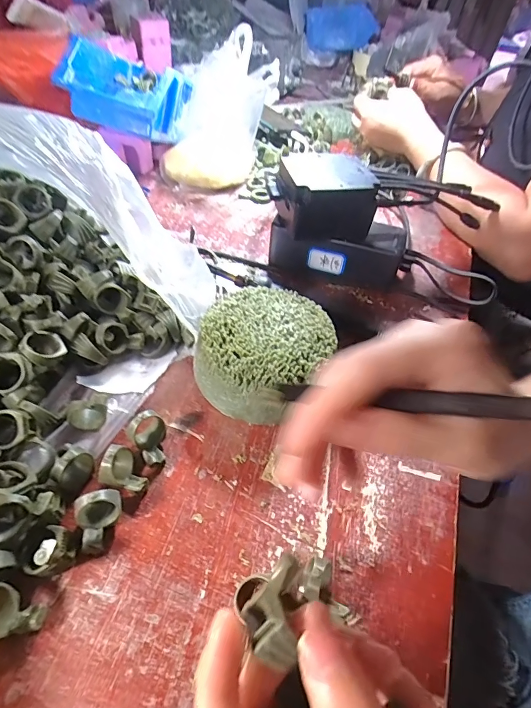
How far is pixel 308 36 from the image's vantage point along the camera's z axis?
917 millimetres

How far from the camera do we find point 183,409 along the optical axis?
0.292 metres

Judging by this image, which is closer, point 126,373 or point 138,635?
point 138,635

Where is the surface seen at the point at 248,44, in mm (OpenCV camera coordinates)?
(-25, -460, 583)

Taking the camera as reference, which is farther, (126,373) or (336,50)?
(336,50)

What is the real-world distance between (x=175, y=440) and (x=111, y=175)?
0.590 ft

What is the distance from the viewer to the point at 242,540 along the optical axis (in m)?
0.232

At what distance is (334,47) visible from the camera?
92.8cm

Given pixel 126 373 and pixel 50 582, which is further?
pixel 126 373

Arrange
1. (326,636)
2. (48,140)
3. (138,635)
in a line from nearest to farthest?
(326,636) < (138,635) < (48,140)

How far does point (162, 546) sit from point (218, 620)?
110mm

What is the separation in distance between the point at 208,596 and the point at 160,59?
0.868m

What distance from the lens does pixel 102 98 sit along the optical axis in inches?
17.44

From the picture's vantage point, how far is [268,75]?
0.491 metres

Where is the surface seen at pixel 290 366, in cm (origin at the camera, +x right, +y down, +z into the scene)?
(1.7, 0.8, 26.7)

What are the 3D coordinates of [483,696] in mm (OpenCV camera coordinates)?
(173, 272, 311)

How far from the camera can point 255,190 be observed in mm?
518

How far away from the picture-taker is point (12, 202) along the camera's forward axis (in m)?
0.310

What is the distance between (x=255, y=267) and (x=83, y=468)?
25.5 centimetres

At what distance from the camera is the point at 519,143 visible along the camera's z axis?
0.509 meters

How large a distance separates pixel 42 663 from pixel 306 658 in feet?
0.488

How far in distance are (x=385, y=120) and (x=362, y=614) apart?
63.1 centimetres

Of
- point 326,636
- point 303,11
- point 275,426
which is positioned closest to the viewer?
point 326,636
